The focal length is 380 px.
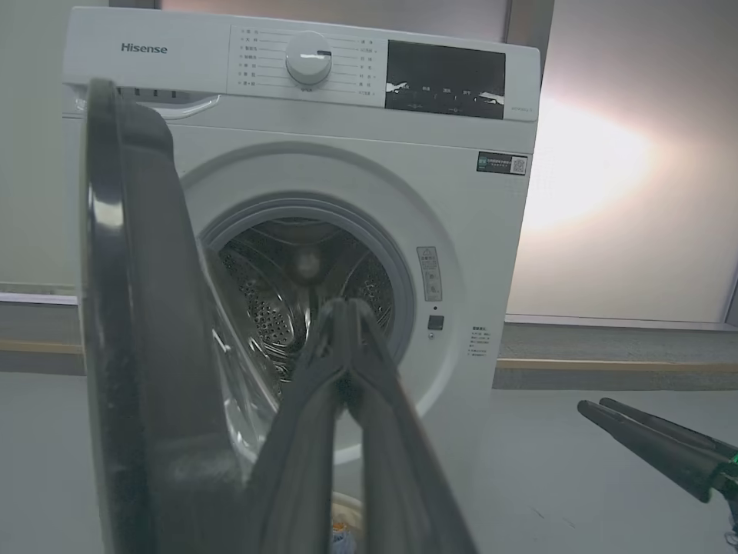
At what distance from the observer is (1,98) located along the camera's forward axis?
1122mm

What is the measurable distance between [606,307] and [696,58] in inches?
38.33

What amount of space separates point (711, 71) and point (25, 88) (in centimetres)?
234.0

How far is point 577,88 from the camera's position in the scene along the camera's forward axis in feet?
4.23

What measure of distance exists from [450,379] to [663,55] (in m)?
1.50

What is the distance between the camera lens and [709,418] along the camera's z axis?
3.830 feet

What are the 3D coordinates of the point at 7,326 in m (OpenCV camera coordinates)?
(-1.179, 0.163, 1.160)

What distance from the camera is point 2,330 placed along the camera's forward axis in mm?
1144

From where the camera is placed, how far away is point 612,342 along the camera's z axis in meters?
1.42

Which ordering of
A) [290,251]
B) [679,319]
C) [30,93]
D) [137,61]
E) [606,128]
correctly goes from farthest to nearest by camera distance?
1. [679,319]
2. [606,128]
3. [30,93]
4. [290,251]
5. [137,61]

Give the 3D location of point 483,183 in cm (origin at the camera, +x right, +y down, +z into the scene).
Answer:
(14.7, -12.2, 49.6)

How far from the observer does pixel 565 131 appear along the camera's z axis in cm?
137.7

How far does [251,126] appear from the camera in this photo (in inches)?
17.53

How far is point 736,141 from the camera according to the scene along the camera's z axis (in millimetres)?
1452

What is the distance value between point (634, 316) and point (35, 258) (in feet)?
7.83

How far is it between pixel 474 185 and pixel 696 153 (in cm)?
151.4

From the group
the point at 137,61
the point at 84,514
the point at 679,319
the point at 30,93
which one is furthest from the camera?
the point at 679,319

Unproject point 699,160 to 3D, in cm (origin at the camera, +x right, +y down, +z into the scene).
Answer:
(127.8, -45.1, 145.9)

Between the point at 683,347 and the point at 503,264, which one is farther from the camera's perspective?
the point at 683,347

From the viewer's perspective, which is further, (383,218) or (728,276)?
(728,276)

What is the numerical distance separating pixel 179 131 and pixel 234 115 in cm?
6.7

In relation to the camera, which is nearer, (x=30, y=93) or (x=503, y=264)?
(x=503, y=264)

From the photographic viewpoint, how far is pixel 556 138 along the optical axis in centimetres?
138.6
